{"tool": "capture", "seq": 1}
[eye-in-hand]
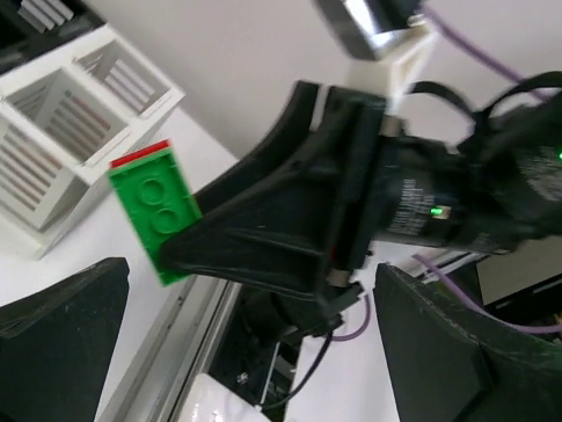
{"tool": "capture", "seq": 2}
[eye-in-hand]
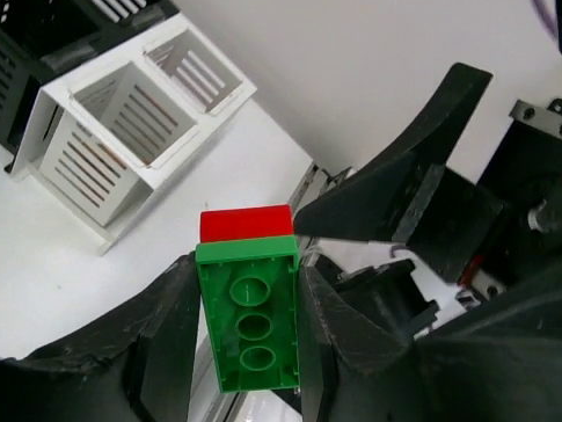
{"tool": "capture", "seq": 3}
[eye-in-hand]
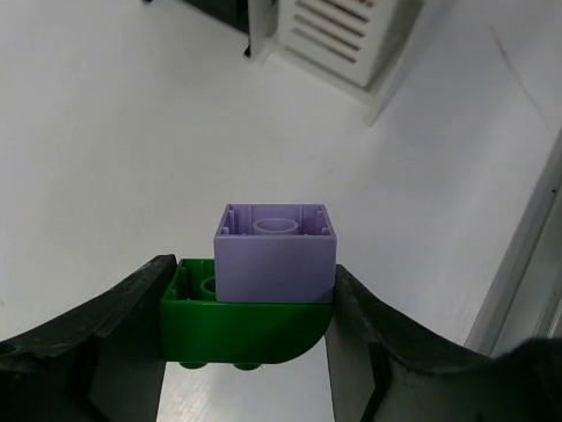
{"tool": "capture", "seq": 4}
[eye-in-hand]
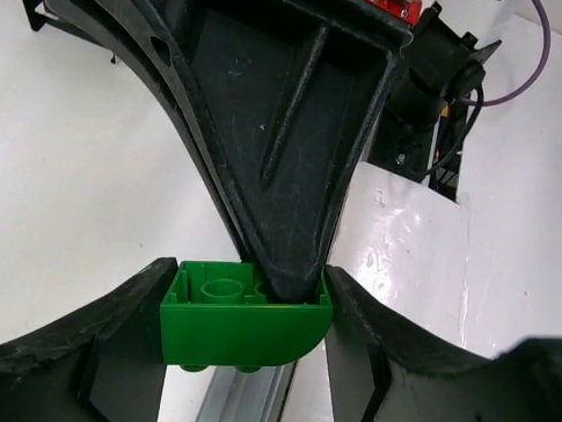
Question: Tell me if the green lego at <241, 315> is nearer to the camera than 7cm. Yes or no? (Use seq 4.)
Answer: no

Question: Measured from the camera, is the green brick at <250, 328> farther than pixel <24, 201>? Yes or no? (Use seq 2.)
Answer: no

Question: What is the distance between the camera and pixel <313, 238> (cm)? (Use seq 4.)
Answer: It's 13.8cm away.

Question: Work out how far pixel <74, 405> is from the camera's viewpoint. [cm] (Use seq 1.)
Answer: 10.9cm, roughly.

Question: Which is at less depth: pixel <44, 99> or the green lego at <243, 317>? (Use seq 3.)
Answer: The green lego at <243, 317> is closest.

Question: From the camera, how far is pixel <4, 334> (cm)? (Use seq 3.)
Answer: 28.8cm, roughly.

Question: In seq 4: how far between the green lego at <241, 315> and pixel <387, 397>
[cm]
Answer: Somewhere around 5.9cm.

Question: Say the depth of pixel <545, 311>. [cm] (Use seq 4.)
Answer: It's roughly 50.4cm from the lens.

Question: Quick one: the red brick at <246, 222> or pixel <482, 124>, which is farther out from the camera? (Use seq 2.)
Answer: Farther: pixel <482, 124>

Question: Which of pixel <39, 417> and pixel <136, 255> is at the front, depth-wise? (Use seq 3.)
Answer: Pixel <39, 417> is the nearer one.

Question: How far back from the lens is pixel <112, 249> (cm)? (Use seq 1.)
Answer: It's about 48.5cm away.

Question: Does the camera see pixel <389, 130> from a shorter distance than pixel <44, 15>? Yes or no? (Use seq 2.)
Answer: no

